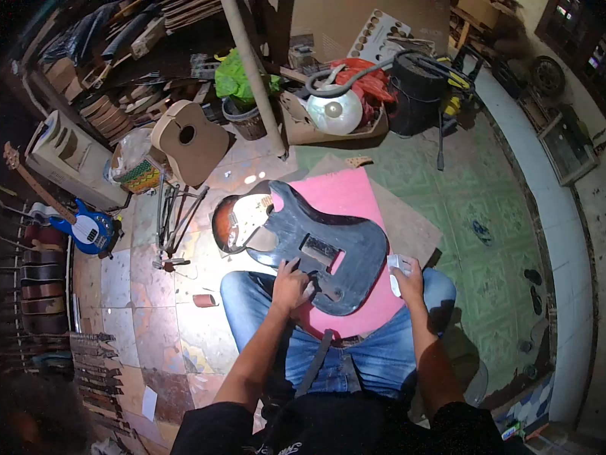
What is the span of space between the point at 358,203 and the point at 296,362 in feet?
1.721

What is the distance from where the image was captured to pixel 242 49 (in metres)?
0.804

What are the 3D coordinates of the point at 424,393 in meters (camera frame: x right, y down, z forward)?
(0.303, 0.415, 0.414)

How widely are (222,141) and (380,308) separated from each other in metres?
1.221

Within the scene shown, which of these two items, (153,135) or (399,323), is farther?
(153,135)

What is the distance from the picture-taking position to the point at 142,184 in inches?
48.69

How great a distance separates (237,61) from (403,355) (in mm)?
1441

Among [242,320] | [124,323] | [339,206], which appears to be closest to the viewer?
[242,320]

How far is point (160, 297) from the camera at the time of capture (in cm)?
111.5

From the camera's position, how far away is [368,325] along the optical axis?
0.645 meters

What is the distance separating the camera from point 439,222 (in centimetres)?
109.6

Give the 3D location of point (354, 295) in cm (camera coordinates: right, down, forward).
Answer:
(14.3, 18.8, 61.8)

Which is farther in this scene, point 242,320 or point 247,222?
point 247,222

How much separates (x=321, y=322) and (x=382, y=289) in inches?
8.22

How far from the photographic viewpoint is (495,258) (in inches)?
39.80

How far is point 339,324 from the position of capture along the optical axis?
0.653 meters

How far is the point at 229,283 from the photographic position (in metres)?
0.604

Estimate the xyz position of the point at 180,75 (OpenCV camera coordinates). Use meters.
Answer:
(-0.714, -0.879, 0.992)

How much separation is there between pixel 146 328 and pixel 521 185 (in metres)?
2.599

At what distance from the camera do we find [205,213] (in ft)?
4.129

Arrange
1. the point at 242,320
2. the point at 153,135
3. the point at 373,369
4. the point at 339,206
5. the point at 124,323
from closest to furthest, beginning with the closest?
the point at 373,369 → the point at 242,320 → the point at 339,206 → the point at 153,135 → the point at 124,323

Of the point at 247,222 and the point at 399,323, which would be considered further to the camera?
the point at 247,222

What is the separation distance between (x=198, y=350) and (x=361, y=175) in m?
1.148
